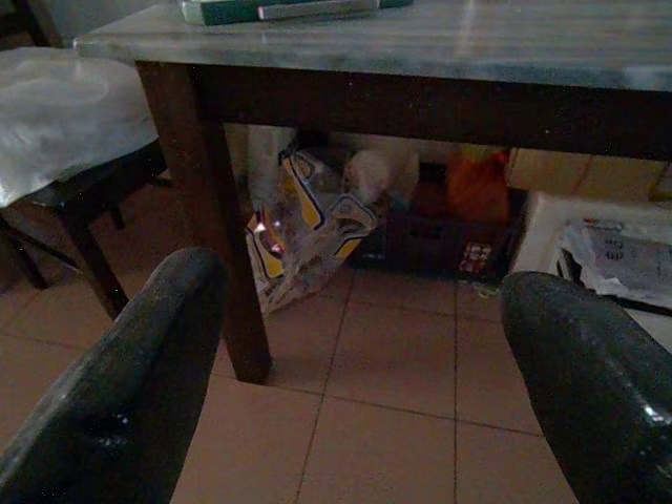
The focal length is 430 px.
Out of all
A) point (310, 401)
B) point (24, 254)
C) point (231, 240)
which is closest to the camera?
point (231, 240)

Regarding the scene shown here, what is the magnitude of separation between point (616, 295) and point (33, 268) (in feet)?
4.224

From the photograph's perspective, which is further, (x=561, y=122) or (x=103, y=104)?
(x=103, y=104)

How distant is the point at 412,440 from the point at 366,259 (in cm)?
47.9

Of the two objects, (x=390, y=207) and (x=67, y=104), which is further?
(x=390, y=207)

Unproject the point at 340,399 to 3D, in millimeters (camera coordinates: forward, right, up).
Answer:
(875, -1, -307)

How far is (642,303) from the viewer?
2.522 feet

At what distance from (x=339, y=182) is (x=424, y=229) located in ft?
0.786

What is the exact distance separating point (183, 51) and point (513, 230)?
84.9 cm

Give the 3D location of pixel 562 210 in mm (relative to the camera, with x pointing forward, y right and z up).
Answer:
(918, 478, 86)

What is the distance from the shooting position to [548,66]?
1.149 ft

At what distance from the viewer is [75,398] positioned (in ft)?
0.187

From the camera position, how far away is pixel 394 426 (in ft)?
2.743

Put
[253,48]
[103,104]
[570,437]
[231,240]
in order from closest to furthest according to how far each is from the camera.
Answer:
1. [570,437]
2. [253,48]
3. [231,240]
4. [103,104]

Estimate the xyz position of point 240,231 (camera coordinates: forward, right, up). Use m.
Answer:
(0.652, -0.153, 0.029)

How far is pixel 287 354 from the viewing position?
954mm

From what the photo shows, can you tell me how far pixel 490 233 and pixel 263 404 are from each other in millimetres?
650

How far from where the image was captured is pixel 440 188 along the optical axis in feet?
3.390

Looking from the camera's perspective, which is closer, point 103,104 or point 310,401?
point 103,104

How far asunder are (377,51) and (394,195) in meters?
0.687

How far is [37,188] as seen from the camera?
0.707 metres

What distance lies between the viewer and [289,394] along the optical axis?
0.884 m

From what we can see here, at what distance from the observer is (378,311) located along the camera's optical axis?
3.419 feet
